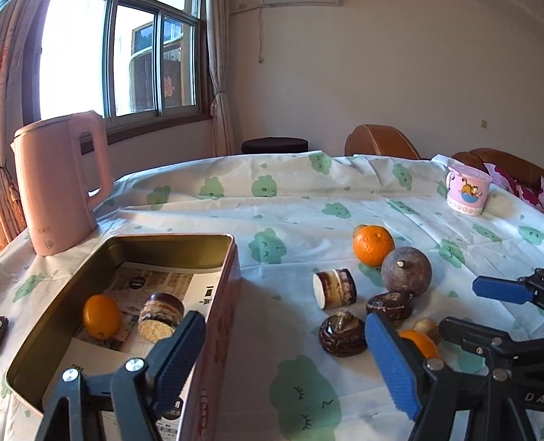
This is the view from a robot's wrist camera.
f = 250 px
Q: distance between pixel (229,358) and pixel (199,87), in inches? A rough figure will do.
95 in

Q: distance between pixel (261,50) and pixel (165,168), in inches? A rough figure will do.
95 in

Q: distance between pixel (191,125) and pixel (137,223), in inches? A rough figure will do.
73 in

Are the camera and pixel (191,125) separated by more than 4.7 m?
No

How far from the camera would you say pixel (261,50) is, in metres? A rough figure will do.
2.15 m

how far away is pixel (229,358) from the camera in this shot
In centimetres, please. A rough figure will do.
16 cm

